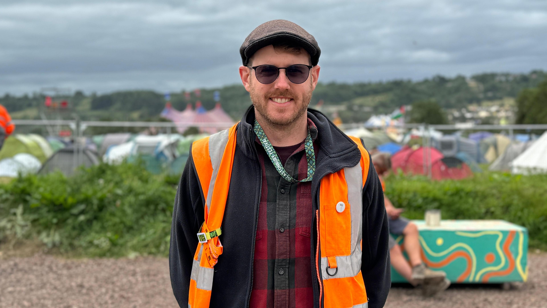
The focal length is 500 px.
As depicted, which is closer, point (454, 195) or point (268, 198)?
point (268, 198)

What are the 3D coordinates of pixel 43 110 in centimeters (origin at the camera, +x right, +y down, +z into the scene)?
(-1284, -240, 2778)

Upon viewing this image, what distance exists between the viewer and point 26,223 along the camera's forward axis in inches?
274

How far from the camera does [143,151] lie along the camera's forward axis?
15117 millimetres

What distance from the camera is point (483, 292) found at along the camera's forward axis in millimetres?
5500

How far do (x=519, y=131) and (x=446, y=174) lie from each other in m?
21.1

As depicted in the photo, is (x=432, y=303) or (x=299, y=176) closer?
(x=299, y=176)

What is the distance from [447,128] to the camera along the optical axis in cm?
1154

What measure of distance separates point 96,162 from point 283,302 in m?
9.62

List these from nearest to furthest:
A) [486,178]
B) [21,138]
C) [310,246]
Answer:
[310,246] < [486,178] < [21,138]

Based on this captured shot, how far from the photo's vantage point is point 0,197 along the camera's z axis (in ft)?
23.6

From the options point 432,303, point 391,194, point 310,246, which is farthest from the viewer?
point 391,194

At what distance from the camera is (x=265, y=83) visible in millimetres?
2016

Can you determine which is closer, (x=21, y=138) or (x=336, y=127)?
(x=336, y=127)

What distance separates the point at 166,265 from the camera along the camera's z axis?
20.7 feet

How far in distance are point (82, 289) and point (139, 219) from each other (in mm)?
1765

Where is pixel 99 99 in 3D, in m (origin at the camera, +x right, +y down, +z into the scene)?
(-26.96, -8.44, 77.19)

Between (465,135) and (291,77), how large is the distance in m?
30.4

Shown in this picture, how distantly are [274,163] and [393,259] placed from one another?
3.54 metres

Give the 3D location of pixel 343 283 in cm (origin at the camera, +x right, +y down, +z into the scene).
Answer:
(28, 51, 196)

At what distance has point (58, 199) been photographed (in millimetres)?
7043

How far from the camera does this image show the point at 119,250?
6.75 meters

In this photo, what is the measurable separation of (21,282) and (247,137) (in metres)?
4.88
